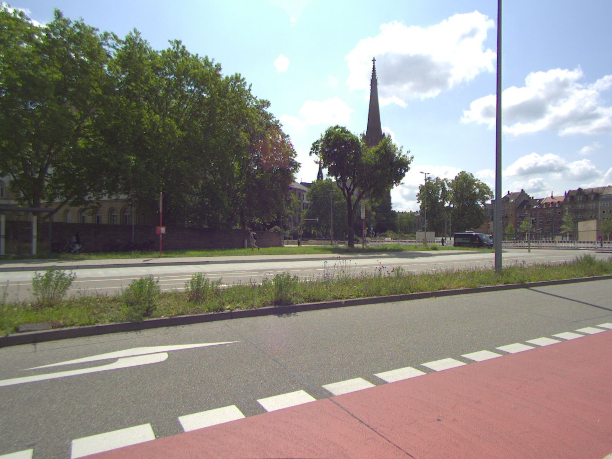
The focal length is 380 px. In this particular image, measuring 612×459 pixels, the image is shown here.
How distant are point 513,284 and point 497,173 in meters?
3.61

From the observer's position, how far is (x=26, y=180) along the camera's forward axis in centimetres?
2584

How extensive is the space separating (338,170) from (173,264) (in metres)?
20.8

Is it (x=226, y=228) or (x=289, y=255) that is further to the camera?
(x=226, y=228)

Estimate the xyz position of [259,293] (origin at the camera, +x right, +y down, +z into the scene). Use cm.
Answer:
(-93, 124, 752)

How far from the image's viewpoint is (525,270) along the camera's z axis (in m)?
12.1

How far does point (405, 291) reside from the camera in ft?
28.2

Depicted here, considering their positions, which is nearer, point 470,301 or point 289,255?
point 470,301

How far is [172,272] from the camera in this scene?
1475 cm

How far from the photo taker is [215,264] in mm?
18049

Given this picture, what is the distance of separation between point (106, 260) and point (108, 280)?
6834mm

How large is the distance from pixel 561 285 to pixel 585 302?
2.70m

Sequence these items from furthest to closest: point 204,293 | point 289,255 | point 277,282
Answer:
point 289,255, point 204,293, point 277,282

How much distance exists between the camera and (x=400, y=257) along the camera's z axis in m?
24.4

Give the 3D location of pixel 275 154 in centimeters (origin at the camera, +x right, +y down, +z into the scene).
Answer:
(-385, -893, 4685)

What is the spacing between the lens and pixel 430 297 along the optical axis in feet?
28.2

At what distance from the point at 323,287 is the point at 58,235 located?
27.7m

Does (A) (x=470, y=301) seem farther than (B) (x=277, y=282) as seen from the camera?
Yes

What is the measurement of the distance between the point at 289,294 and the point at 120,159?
22.2 meters

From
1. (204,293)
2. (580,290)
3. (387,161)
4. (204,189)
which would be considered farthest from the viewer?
(204,189)

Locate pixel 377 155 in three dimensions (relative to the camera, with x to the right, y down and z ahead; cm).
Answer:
(614, -611, 3295)

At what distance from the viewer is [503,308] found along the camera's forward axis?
24.8 feet

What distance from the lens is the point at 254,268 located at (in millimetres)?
16341
